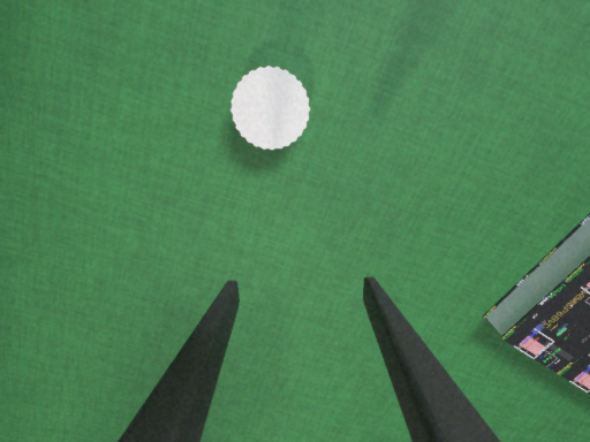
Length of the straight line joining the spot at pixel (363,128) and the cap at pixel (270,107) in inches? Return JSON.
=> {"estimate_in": 2.5}
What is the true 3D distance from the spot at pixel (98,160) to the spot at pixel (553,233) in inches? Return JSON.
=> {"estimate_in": 12.7}
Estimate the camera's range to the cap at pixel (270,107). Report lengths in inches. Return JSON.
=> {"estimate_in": 6.8}
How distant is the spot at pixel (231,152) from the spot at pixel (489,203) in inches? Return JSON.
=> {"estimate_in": 7.1}
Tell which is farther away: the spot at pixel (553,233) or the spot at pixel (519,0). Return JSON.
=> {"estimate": "spot at pixel (553,233)"}
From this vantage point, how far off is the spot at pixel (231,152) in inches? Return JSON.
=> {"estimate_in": 8.1}
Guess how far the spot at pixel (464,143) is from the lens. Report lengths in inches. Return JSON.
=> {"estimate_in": 8.0}
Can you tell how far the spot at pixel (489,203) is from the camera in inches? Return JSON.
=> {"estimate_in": 8.6}
